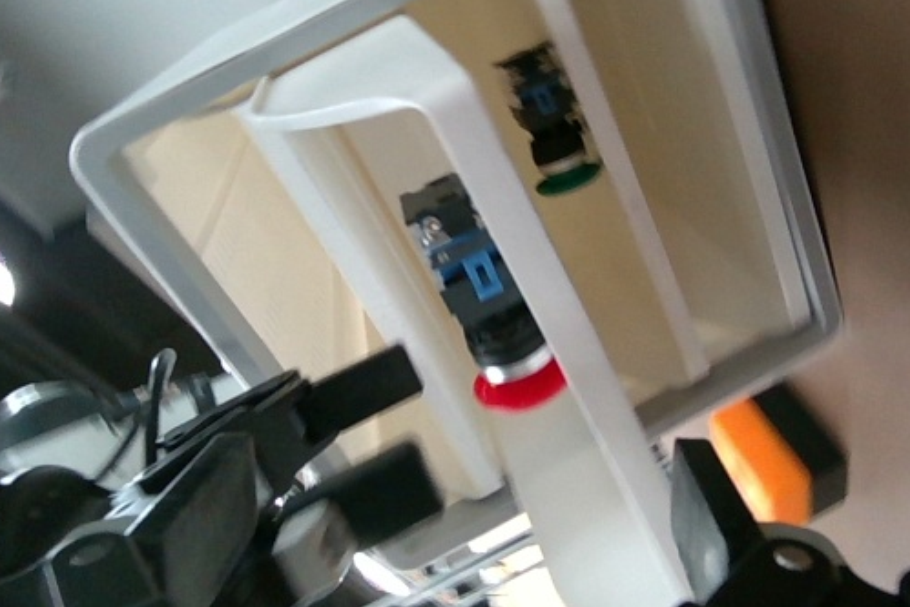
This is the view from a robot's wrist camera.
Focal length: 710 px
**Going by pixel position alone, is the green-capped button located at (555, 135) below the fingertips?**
no

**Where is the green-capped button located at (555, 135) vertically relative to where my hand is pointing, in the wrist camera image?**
up 8.2 cm

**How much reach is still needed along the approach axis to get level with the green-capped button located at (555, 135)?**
22.3 cm

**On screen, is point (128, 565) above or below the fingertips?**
below

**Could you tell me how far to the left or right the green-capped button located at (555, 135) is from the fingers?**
right 3.6 cm

